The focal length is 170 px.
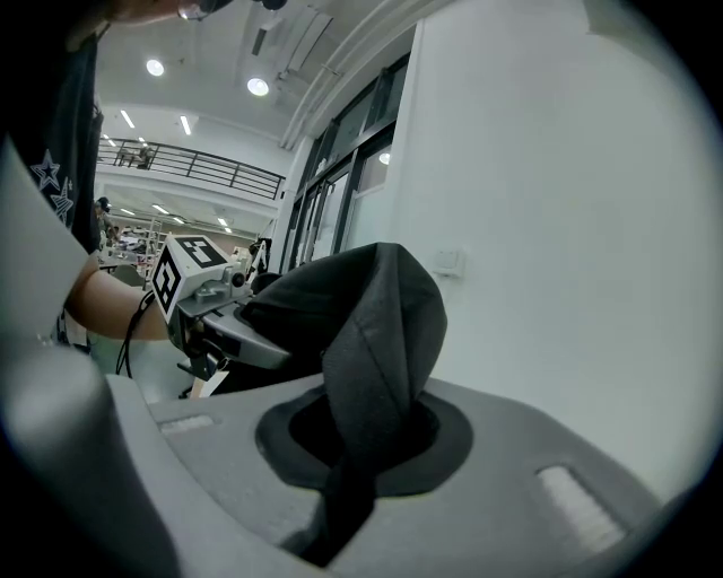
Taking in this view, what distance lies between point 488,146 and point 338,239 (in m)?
1.567

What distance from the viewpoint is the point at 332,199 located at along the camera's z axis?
7.578ft

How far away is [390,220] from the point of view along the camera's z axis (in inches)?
29.49

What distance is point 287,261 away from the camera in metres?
3.483

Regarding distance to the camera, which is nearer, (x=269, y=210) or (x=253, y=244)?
(x=253, y=244)

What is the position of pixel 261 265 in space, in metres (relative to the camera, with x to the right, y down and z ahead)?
(-2.288, -0.458, 3.507)

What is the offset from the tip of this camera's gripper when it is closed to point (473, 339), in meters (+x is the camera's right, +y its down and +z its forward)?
(0.336, 0.105, 0.338)

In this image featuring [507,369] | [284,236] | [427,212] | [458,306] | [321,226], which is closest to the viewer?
[507,369]

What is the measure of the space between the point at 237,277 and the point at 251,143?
20.757 ft

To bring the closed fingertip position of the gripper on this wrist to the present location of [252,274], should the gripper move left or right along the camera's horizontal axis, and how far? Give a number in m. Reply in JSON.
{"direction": "left", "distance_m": 2.460}

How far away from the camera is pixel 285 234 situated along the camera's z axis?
3.880 metres

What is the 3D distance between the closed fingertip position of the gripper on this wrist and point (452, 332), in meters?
0.498

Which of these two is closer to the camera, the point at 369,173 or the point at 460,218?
the point at 460,218

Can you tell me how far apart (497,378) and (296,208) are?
4488 millimetres

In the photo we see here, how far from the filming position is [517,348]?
0.344 m

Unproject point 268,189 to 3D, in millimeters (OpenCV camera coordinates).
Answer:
(-2756, -2828, 4207)

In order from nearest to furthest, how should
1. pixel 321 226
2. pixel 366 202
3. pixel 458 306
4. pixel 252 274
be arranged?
pixel 458 306 → pixel 366 202 → pixel 321 226 → pixel 252 274

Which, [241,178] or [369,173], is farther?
[241,178]

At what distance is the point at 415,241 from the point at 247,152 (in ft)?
19.670

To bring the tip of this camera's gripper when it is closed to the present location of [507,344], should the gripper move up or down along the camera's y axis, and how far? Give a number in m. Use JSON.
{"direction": "down", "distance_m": 0.106}

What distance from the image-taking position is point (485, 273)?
0.445 meters

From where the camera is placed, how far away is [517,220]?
1.230 feet

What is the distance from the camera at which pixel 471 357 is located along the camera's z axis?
1.435 ft

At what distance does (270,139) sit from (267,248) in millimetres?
3679

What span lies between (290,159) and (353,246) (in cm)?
489.1

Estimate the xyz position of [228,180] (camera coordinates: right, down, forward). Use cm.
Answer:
(-377.1, -298.5, 359.9)

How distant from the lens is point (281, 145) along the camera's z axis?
4.122 meters
